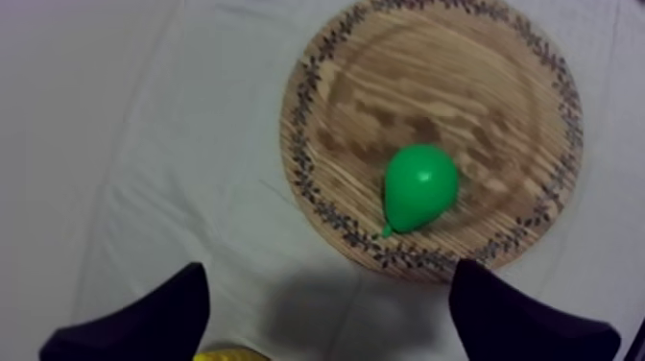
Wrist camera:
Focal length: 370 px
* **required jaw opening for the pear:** 7.3 cm
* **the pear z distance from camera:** 33.0 cm
